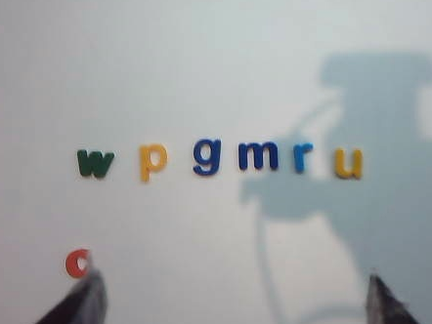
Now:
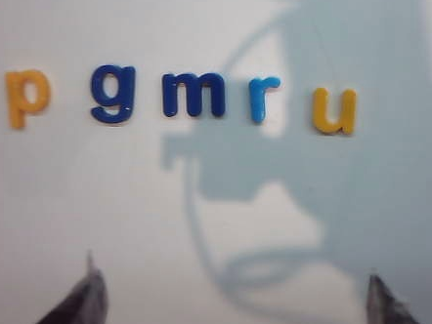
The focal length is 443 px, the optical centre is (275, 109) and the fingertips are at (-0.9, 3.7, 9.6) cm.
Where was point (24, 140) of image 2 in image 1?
[148, 189]
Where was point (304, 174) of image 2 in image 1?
[331, 205]
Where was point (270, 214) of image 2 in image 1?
[310, 234]
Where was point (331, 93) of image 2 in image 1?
[346, 152]
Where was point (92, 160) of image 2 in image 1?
[191, 201]
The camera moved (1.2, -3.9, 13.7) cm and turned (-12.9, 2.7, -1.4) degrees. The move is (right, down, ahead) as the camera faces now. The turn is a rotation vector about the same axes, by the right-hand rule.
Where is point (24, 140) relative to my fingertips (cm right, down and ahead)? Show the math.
In image 1: (148, 189)
Lens distortion: small
Corrected for the turn = (148, 189) rotated by (12.9, -2.7, 1.4) degrees = (126, 85)
Shift in x = 126 − 24 = 102 px
Pixels from centre = 126 − 275 = -149 px
Depth = (focal length × move right − pixels from centre × move ahead) / shift = (443 × 1.2 − (-149) × 13.7) / 102 = (531.6 − (-2041.3)) / 102 = 2572.9 / 102 = 25.2 cm
Right of the camera ≈ -14.1 cm
Down from the camera ≈ 1.7 cm
From the fingertips = (right, down, depth) − fingertips = (-14.1, 1.7, 25.2) − (-0.9, 3.7, 9.6) = (-13.2, -2.0, 15.6) cm
Would closing now pinch that exact spot? no
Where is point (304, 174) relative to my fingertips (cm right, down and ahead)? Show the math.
In image 1: (331, 205)
Lens distortion: small
Corrected for the turn = (331, 205) rotated by (12.9, -2.7, 1.4) degrees = (308, 105)
Shift in y = 105 − 174 = -69 px
Pixels from centre = 105 − 109 = -4 px
Depth = (focal length × move down − pixels from centre × move ahead) / shift = (443 × (-3.9) − (-4) × 13.7) / (-69) = (-1727.7 − (-54.8)) / (-69) = -1672.9 / (-69) = 24.2 cm
Right of the camera = (x − centre x) × depth / focal length = (304 − 275) × 24.2 / 443 = 1.6 cm
Down from the camera = (y − centre y) × depth / focal length = (174 − 109) × 24.2 / 443 = 3.6 cm
From the fingertips = (right, down, depth) − fingertips = (1.6, 3.6, 24.2) − (-0.9, 3.7, 9.6) = (2.5, -0.1, 14.6) cm
Would closing now pinch that exact spot? no
